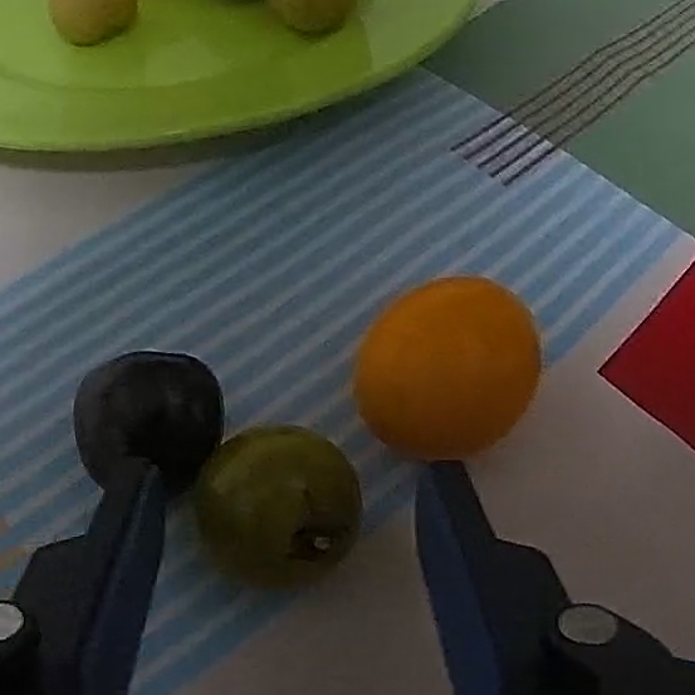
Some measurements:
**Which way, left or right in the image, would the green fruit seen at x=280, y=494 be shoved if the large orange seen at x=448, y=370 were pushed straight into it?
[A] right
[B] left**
[B]

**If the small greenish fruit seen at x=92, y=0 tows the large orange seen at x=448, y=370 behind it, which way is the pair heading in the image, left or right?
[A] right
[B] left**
[B]

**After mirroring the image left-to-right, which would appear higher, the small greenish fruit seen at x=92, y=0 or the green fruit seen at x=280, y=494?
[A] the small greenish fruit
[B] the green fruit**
[A]

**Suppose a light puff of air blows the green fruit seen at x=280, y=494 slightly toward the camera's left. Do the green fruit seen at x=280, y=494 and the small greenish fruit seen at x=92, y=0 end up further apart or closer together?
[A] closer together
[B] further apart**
[A]

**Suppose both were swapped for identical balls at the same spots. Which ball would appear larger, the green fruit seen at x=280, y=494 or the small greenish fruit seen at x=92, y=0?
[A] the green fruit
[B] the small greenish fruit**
[A]

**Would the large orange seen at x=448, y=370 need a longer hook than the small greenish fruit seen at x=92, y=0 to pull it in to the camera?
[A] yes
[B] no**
[B]

